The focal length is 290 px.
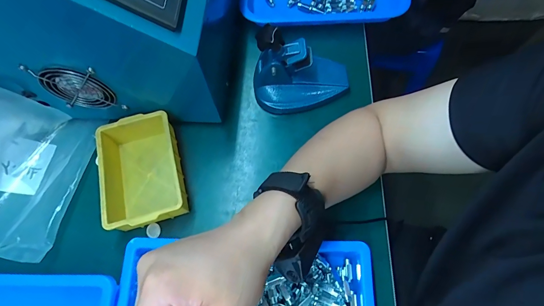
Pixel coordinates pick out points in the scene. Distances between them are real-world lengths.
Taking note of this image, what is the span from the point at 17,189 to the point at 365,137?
495 mm

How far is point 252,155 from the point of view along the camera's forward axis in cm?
44.1

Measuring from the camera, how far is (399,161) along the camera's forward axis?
33.7cm

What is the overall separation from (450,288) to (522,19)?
6.470 ft

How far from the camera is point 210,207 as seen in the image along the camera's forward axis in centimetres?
41.7

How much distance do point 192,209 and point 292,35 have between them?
339mm

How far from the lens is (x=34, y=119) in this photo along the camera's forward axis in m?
0.429

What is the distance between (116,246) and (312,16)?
48.2cm

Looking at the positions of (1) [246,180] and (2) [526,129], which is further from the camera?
(1) [246,180]

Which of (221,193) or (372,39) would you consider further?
(372,39)

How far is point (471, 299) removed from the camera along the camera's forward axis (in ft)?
0.954

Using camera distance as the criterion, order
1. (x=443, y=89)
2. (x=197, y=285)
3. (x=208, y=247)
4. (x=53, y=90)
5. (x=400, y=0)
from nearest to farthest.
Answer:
(x=197, y=285), (x=208, y=247), (x=443, y=89), (x=53, y=90), (x=400, y=0)

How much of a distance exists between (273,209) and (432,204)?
0.424 metres

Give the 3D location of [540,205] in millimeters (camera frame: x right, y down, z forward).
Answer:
(195, 38, 210)

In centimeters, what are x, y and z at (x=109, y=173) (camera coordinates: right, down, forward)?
(-22.0, 2.7, 39.1)

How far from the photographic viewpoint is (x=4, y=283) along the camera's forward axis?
0.322 m

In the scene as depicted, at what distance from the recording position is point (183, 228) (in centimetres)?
40.2

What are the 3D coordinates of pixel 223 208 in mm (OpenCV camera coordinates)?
(-70, 80, 415)

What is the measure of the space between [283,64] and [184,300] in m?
0.337

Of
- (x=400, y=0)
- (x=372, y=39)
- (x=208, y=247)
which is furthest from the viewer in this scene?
(x=372, y=39)

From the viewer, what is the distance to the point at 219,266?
0.653ft

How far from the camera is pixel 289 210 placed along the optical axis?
24.7 centimetres

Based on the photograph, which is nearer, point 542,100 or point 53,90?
point 542,100
